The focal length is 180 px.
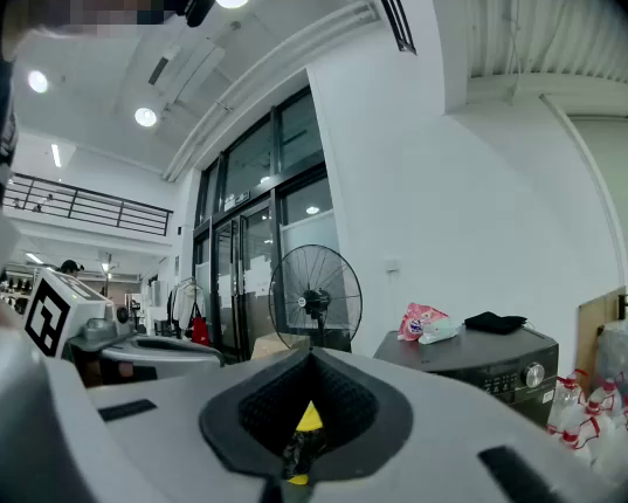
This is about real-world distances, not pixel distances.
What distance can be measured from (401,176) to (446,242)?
0.62m

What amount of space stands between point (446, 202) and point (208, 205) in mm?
3949

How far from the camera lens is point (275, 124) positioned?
2.63 metres

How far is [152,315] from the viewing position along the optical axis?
3.05 m

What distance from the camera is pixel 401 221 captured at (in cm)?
124.9

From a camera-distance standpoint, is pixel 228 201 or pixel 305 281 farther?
pixel 228 201

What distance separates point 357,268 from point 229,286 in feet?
6.96

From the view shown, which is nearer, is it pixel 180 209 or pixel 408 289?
pixel 408 289

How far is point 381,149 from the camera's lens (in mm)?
1404

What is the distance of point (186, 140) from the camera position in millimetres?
3041

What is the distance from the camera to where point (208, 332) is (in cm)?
264.7

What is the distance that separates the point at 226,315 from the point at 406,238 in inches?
108.01

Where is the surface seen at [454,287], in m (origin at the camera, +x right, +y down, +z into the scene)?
(0.945, 0.227, 0.993)

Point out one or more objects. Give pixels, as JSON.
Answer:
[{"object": "knob", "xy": [535, 374]}]

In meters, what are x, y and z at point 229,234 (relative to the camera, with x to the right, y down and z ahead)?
(-1.384, -0.292, 2.735)

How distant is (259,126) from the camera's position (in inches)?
117.01

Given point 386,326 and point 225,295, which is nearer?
point 386,326

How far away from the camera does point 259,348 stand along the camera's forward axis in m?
1.48
